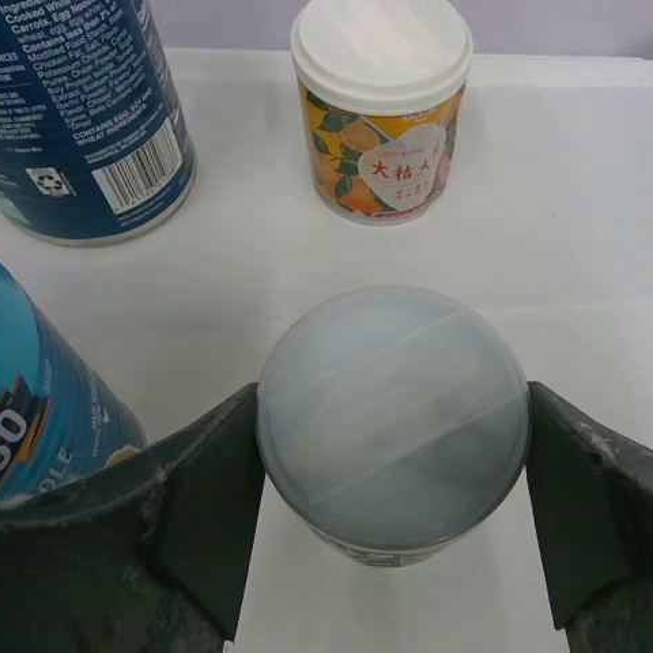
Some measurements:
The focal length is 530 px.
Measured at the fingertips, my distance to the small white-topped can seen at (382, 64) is 11 cm.
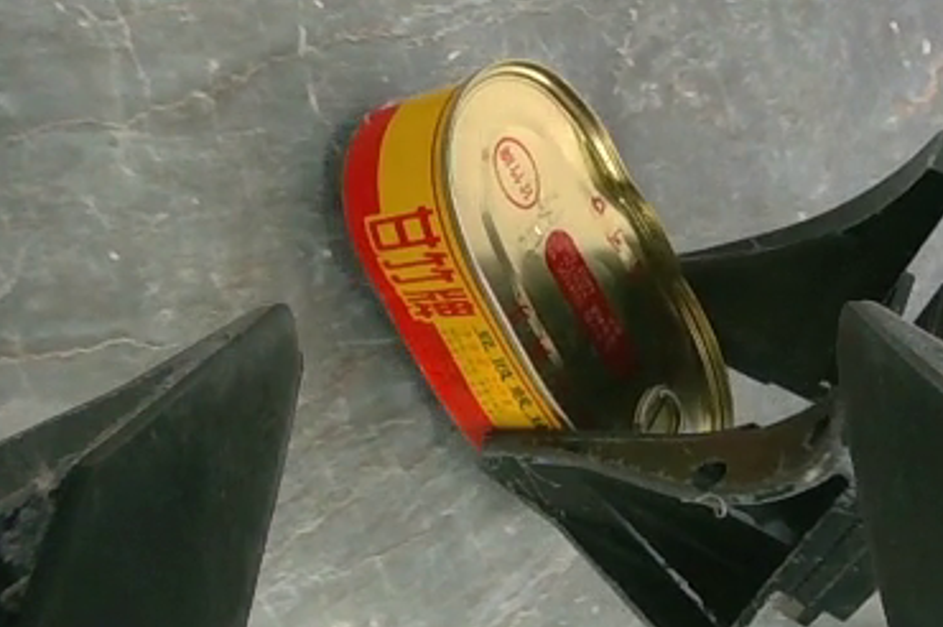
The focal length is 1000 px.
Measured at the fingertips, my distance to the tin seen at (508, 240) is 10 cm.
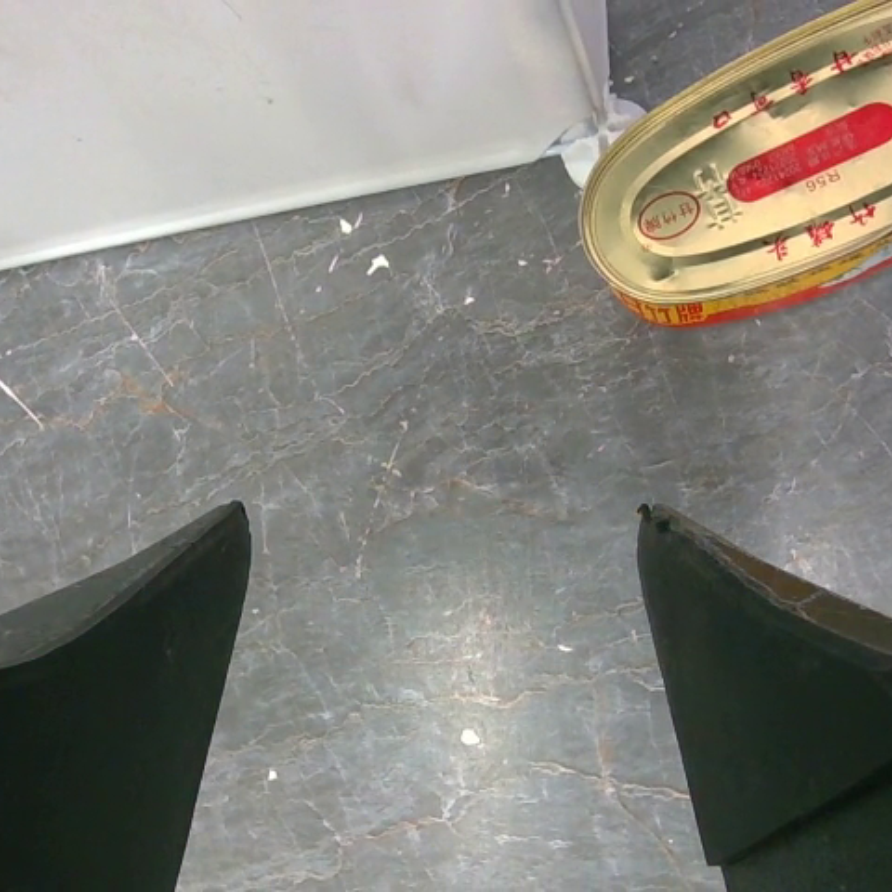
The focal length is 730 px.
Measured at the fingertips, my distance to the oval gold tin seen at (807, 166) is 17 cm.
